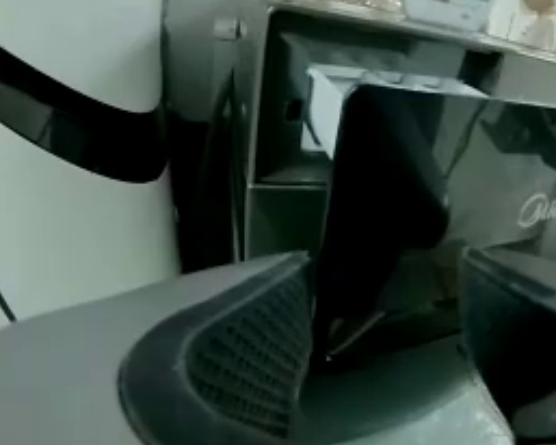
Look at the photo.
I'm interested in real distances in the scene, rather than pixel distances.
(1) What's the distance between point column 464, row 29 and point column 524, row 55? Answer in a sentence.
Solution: The Euclidean distance from point column 464, row 29 to point column 524, row 55 measures 21 cm.
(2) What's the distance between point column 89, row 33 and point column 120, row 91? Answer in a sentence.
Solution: The Euclidean distance from point column 89, row 33 to point column 120, row 91 measures 8 cm.
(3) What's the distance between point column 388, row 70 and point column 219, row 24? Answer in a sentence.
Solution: The Euclidean distance from point column 388, row 70 to point column 219, row 24 measures 113 cm.
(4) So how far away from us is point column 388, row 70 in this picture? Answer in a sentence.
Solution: In camera coordinates, point column 388, row 70 has a depth of 21 cm.
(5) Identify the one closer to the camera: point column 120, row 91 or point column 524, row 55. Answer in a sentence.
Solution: Checking point column 120, row 91 against point column 524, row 55, the one with less depth is point column 524, row 55.
